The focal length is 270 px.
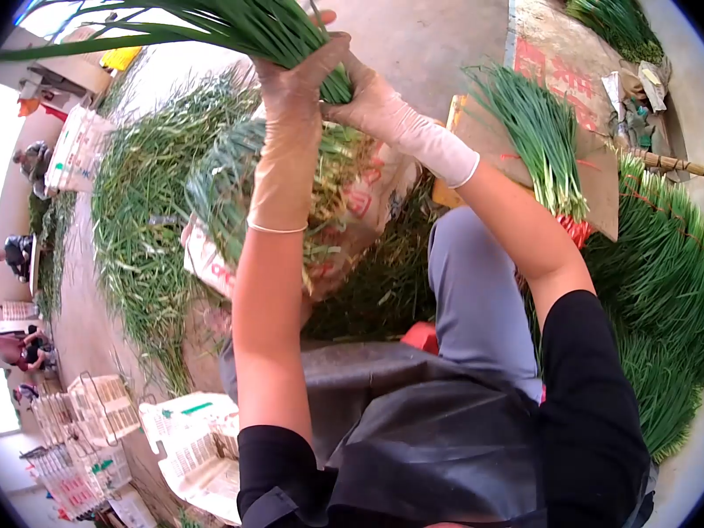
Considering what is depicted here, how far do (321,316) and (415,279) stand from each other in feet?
0.910

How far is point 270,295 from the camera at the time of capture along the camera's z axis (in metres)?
0.272

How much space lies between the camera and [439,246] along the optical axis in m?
0.402

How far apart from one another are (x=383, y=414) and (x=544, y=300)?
0.859 ft

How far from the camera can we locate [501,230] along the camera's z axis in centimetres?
26.7

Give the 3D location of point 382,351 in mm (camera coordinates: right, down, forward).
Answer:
(61, 177, 522)

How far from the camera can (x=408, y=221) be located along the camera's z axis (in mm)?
857

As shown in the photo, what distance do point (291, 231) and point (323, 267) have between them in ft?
1.146

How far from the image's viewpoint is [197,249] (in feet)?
2.001

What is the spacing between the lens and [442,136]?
0.251 metres

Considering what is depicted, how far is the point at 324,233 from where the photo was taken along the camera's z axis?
0.549m

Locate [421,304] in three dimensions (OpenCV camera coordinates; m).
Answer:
(0.192, 0.113, 0.731)

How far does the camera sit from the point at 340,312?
2.404 feet

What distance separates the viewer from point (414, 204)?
0.864 m

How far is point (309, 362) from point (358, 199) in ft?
1.135

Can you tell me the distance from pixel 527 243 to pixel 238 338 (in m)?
0.333

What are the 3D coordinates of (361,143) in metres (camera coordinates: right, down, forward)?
(0.020, -0.250, 0.521)
